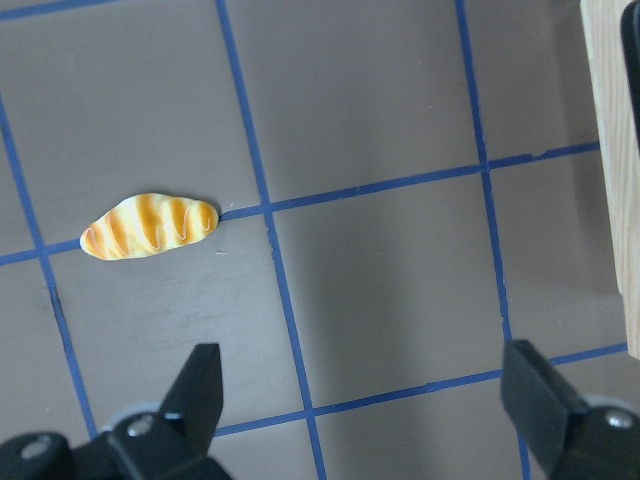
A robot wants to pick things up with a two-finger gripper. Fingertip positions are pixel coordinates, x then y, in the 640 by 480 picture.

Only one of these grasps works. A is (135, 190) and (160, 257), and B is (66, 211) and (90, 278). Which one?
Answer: A

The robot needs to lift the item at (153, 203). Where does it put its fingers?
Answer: [[138, 184], [163, 260]]

